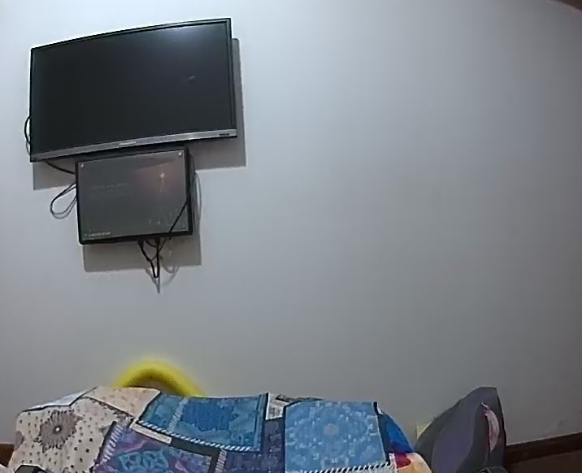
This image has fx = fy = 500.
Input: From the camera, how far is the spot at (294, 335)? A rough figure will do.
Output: roughly 169 centimetres
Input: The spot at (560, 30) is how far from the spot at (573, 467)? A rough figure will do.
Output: roughly 181 centimetres
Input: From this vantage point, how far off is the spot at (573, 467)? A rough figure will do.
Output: roughly 165 centimetres
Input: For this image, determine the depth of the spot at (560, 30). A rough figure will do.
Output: roughly 180 centimetres
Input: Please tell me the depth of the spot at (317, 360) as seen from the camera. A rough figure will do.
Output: roughly 170 centimetres
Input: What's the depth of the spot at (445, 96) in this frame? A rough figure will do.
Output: roughly 175 centimetres
